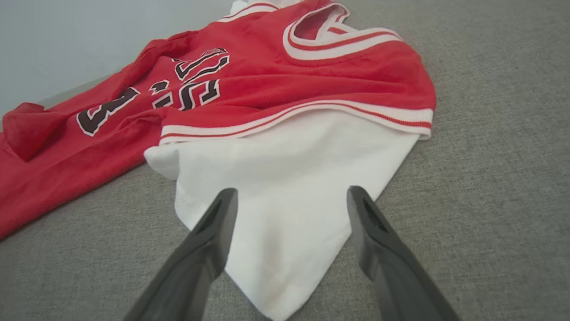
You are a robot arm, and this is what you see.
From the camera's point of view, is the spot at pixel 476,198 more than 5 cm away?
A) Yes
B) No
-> A) Yes
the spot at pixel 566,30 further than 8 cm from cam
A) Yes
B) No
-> A) Yes
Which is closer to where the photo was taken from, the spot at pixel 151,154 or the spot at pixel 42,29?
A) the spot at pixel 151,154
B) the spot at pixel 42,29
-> A) the spot at pixel 151,154
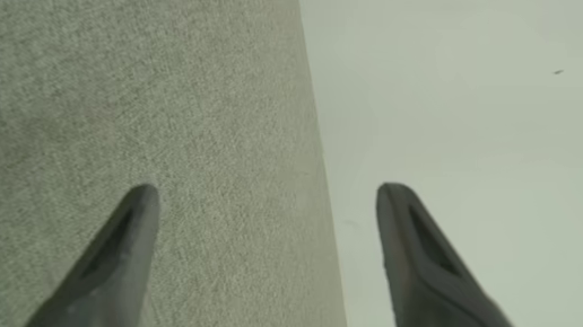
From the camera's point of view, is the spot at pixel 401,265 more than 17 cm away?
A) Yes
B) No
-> B) No
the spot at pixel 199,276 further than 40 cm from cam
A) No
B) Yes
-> A) No
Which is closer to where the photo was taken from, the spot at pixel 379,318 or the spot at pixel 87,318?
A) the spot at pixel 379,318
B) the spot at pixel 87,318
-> B) the spot at pixel 87,318
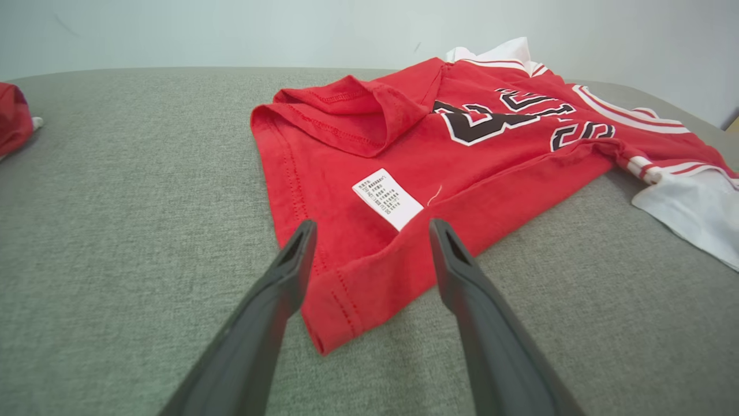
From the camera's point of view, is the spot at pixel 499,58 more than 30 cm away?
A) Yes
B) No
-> A) Yes
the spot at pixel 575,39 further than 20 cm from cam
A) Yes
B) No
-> A) Yes
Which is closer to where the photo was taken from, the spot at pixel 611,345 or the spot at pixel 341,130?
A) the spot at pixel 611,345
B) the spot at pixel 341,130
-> A) the spot at pixel 611,345
